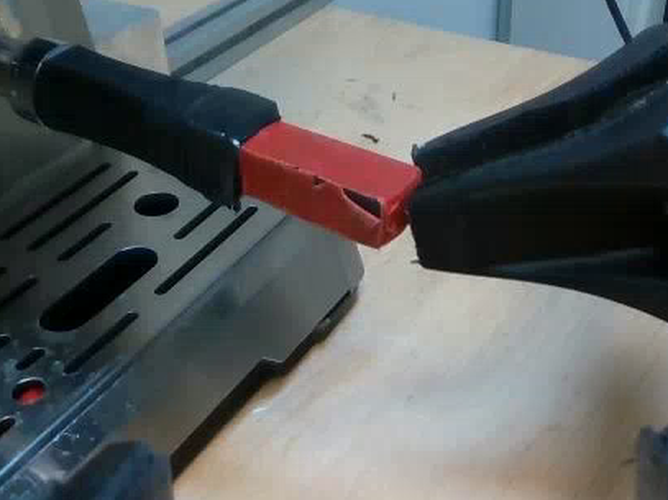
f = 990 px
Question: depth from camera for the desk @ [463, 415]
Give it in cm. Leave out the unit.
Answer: 39.4

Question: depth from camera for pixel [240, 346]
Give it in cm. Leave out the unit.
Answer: 37.7

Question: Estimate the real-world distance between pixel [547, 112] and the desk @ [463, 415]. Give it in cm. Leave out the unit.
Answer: 16.4

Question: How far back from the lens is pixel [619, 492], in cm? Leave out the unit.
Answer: 35.8

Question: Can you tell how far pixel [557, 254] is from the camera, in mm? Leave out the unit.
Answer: 243

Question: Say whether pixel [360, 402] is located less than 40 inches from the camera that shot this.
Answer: Yes

